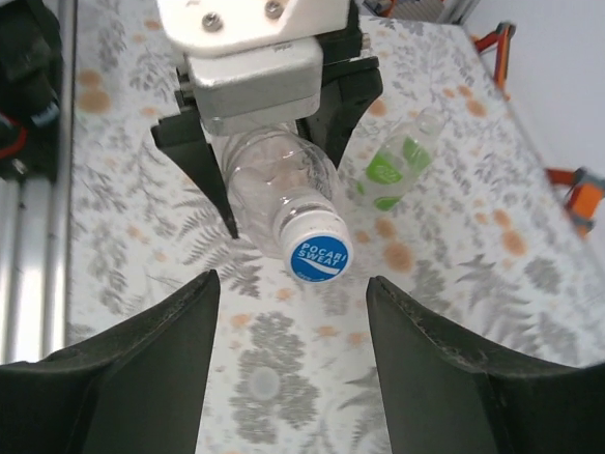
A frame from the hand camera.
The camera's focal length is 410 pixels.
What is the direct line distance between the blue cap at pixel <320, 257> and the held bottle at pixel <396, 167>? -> 0.319 metres
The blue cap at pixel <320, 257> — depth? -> 0.169 metres
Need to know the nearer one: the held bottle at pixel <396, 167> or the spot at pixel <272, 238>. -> the spot at pixel <272, 238>
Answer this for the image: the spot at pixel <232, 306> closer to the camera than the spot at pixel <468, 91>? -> yes
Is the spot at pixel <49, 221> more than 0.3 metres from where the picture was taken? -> yes
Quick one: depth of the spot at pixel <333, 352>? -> 0.444 metres
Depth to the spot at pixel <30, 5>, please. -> 0.371 metres
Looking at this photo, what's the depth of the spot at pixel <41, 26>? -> 0.387 metres
